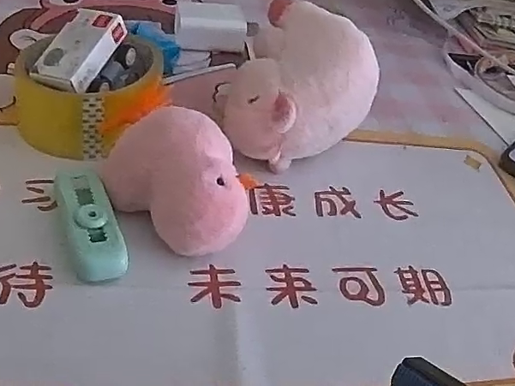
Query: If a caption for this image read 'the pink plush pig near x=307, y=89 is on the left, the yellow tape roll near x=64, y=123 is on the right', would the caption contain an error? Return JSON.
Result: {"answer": "yes"}
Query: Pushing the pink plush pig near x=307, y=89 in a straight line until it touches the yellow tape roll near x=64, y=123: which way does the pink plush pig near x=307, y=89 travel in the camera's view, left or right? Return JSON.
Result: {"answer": "left"}
